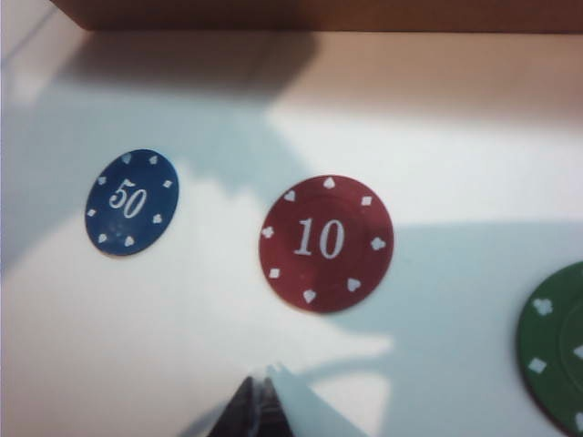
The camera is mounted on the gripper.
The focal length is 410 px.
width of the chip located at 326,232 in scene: 3.8 cm
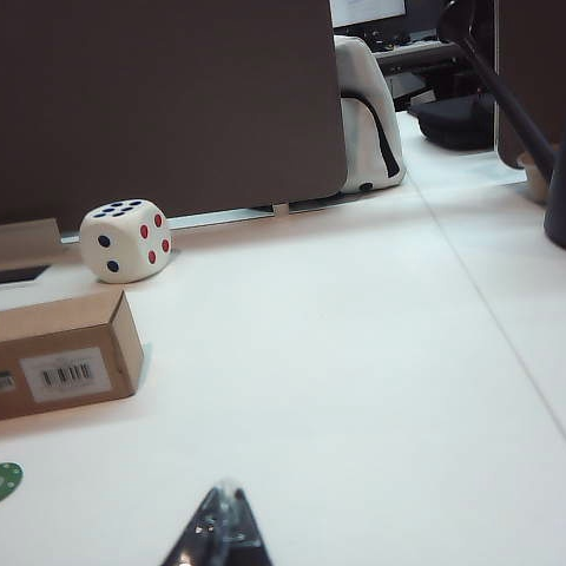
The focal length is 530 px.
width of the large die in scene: 10.7 cm
